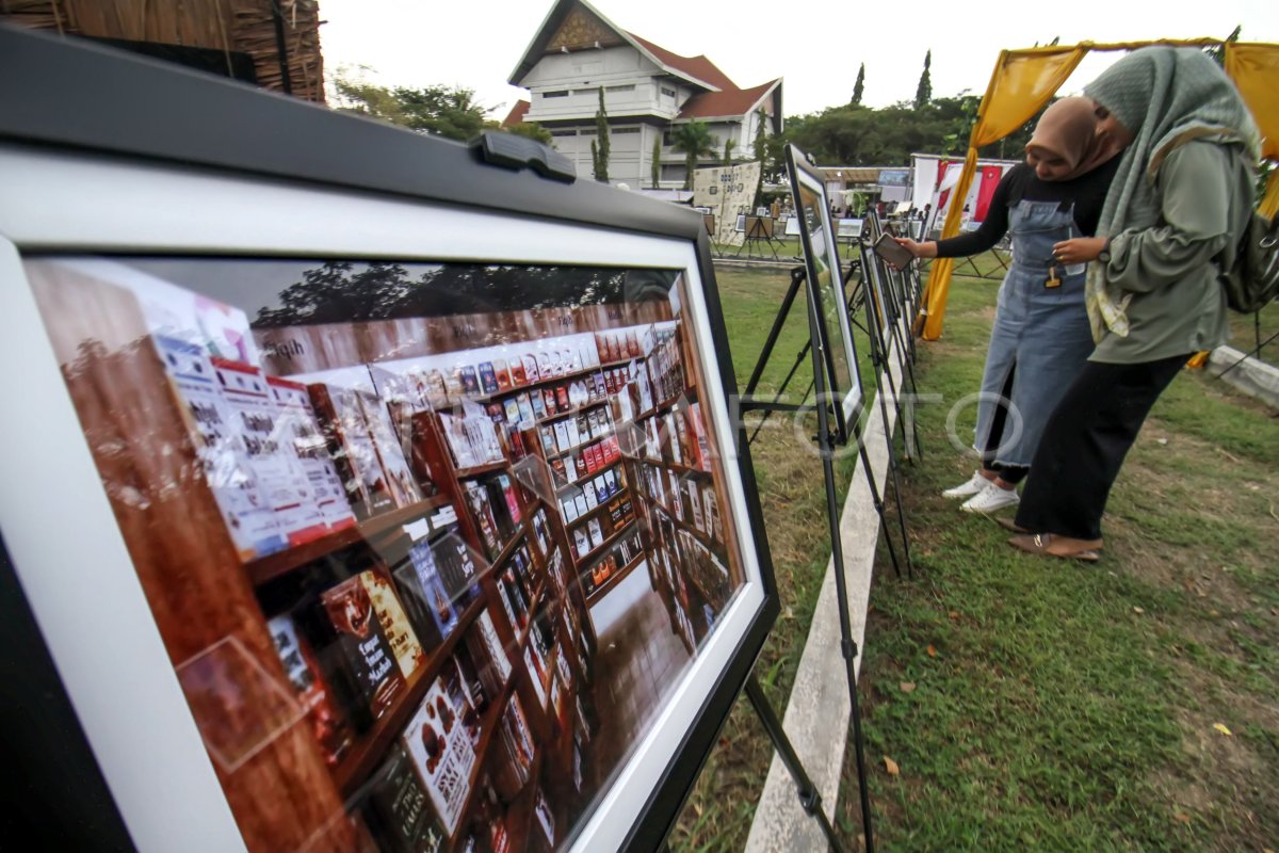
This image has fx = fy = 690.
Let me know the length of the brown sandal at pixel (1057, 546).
0.27 m
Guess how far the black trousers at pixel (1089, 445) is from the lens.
1.82 m
